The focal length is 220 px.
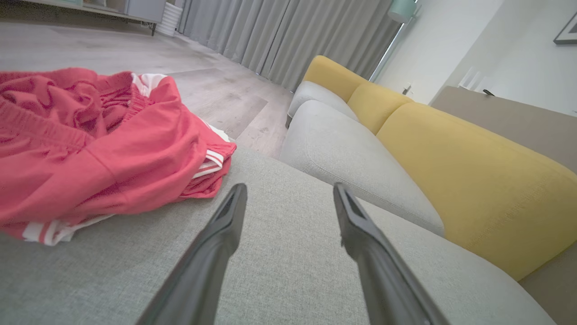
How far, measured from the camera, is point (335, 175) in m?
0.639

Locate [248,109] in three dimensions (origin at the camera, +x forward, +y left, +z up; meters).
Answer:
(1.820, 0.328, 0.526)

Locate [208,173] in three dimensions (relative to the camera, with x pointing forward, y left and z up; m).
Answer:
(0.253, 0.091, 0.000)

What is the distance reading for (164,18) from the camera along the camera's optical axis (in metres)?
2.477

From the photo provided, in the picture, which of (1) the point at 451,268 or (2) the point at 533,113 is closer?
(1) the point at 451,268

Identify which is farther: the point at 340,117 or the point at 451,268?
the point at 340,117

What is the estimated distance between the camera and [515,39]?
146.3 centimetres

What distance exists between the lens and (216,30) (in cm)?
317.3

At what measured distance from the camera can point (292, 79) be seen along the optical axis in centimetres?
343.1

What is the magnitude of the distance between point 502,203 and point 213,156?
2.771ft

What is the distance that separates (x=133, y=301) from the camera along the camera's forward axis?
153 millimetres

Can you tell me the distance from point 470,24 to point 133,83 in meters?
2.361

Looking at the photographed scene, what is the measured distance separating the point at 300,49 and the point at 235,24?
1.007 meters

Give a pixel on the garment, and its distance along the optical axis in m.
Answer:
(90, 148), 0.151 m

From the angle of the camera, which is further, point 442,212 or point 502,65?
point 502,65

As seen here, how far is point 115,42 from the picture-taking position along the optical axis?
1647mm

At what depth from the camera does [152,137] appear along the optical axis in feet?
0.613

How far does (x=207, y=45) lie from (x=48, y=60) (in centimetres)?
261.0
